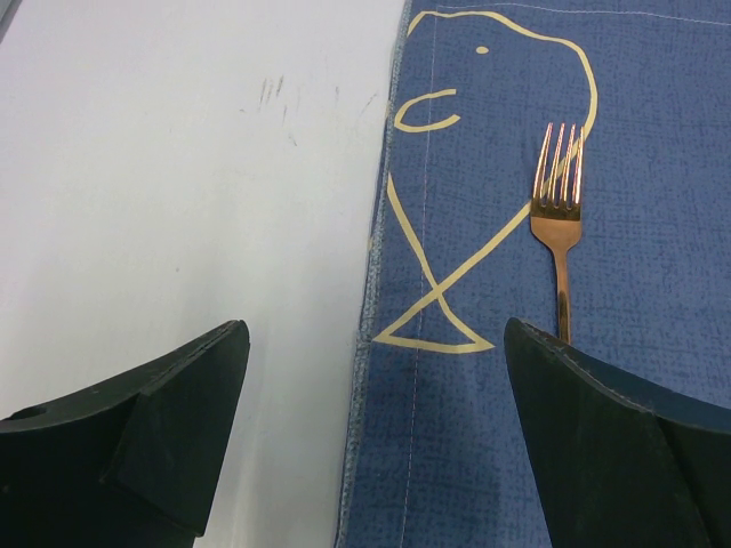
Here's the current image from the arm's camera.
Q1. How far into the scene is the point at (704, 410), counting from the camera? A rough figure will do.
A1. ~0.07 m

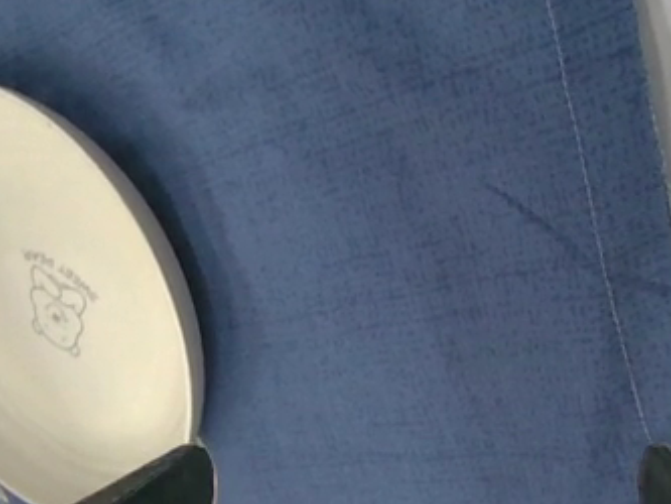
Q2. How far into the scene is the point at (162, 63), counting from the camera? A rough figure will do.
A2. ~0.30 m

